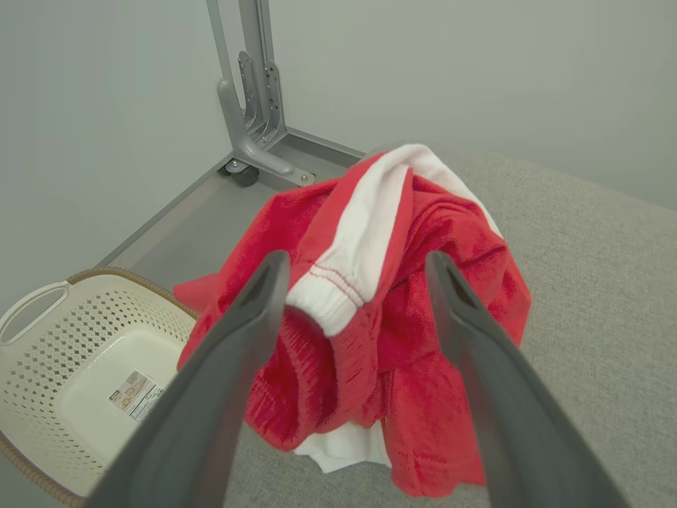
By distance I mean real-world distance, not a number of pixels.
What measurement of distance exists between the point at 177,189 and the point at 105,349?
318 mm

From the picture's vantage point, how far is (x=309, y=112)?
2.679ft

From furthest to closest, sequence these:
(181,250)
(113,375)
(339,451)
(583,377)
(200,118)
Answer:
1. (181,250)
2. (200,118)
3. (113,375)
4. (583,377)
5. (339,451)

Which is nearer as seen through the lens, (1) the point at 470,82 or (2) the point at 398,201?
(2) the point at 398,201

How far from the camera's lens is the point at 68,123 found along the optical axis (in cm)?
45.8

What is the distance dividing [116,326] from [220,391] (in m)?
0.645

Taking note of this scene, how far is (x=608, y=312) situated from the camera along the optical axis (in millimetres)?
259

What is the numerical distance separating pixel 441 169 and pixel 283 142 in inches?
30.44

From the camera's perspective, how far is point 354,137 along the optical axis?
80.7 cm

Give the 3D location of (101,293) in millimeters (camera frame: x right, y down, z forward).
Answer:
(-369, 61, 543)

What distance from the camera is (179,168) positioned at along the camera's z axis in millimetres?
676

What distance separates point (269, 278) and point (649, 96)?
68.3cm

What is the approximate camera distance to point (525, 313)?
20.2cm

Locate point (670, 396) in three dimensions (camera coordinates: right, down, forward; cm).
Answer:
(22.4, 9.6, 22.1)

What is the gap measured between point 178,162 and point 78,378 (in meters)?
0.408

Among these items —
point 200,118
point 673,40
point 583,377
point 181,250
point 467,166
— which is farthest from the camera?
point 181,250

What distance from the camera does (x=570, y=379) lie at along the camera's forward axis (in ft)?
0.749

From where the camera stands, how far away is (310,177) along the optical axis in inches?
29.94

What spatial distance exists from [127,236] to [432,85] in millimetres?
629

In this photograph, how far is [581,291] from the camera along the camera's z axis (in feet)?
0.887

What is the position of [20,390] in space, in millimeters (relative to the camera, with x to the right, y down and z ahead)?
(-445, 191, 479)

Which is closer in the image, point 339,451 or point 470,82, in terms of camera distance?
point 339,451

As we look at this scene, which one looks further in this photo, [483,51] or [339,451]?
[483,51]
